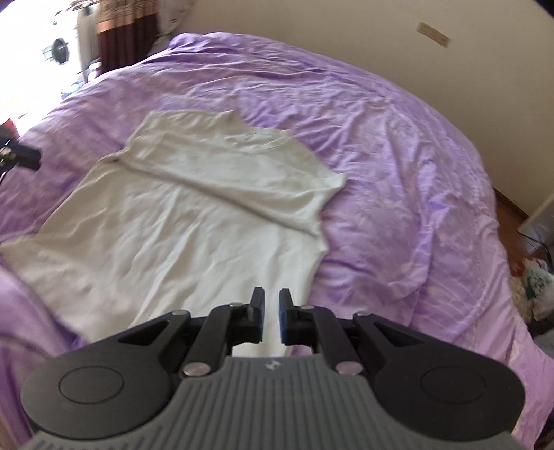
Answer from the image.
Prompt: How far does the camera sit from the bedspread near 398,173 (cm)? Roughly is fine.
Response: ~60cm

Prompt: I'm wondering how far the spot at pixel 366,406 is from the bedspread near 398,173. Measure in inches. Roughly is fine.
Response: ~26in

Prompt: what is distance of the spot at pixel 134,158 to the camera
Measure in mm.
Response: ~483mm

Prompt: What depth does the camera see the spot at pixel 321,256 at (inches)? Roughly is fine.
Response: ~15in

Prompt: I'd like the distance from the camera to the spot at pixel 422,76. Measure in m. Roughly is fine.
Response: ~1.41m

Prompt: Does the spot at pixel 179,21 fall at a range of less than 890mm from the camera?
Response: no

